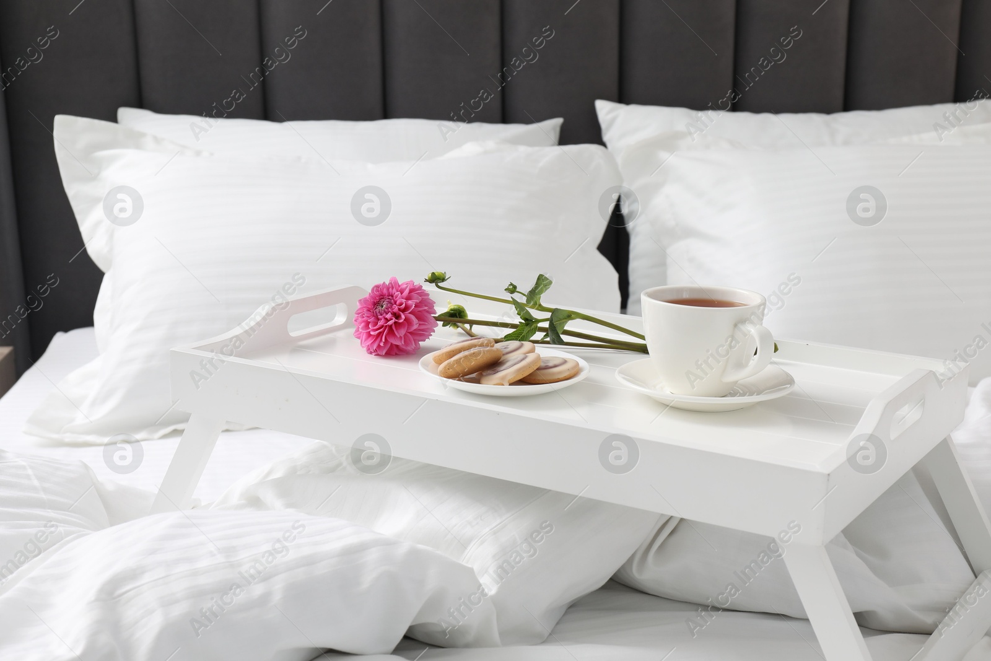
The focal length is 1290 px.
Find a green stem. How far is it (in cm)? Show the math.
Location: (543, 330)
Opposite edges: (434, 318), (646, 348)
Apparent size = sqrt((646 - 434)^2 + (348 - 318)^2) = 214 px
Real size ≈ 20.4 cm
Depth = focal length * real size / apparent size = 1290 * 20.4 / 214 = 123.0 cm
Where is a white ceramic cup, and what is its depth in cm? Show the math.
Location: (706, 338)
Opposite edges: (643, 326), (773, 351)
Apparent size = sqrt((773 - 643)^2 + (351 - 326)^2) = 132 px
Real size ≈ 10.9 cm
Depth = focal length * real size / apparent size = 1290 * 10.9 / 132 = 106.5 cm
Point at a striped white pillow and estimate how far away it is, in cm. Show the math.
Location: (301, 247)
Opposite edges: (103, 282), (619, 179)
Apparent size = sqrt((619 - 103)^2 + (282 - 179)^2) = 526 px
Real size ≈ 63.3 cm
Depth = focal length * real size / apparent size = 1290 * 63.3 / 526 = 155.2 cm
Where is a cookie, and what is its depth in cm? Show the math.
Location: (461, 348)
Opposite edges: (433, 357), (495, 340)
Apparent size = sqrt((495 - 433)^2 + (357 - 340)^2) = 64 px
Real size ≈ 5.7 cm
Depth = focal length * real size / apparent size = 1290 * 5.7 / 64 = 114.9 cm
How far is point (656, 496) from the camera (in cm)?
97.1
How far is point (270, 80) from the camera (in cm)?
192.5
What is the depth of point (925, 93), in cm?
194.3
